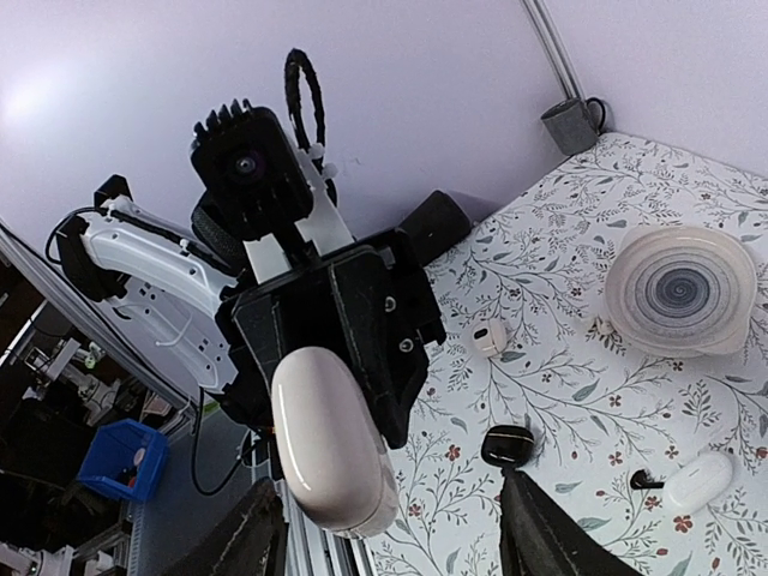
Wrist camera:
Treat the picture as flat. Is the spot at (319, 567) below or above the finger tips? Below
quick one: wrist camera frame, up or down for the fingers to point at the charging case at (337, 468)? Up
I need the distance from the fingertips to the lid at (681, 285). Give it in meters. Around 0.443 m
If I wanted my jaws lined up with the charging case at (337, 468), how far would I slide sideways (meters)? 0.012 m left
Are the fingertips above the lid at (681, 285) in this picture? No
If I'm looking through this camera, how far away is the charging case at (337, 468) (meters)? Around 0.085 m
